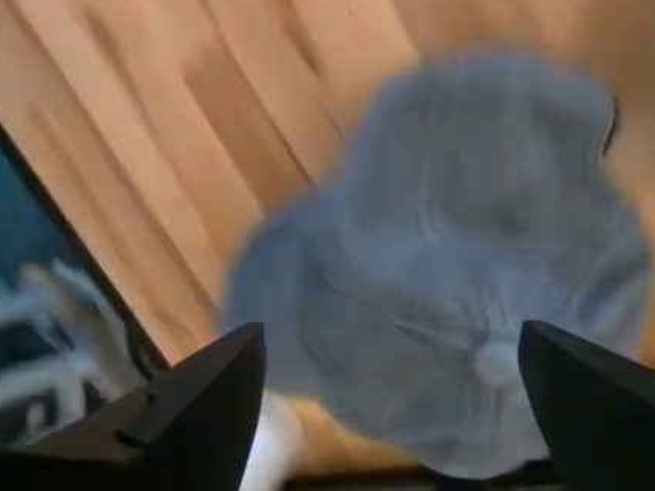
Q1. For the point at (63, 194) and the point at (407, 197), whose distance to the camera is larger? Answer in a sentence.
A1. The point at (63, 194) sits farther back.

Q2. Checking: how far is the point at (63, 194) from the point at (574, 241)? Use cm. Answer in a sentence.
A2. My estimate is 36.8 cm.

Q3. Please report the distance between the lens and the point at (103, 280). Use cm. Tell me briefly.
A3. About 42.6 cm from the camera.

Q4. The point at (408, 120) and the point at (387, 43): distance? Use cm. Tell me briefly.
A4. roughly 4.5 cm

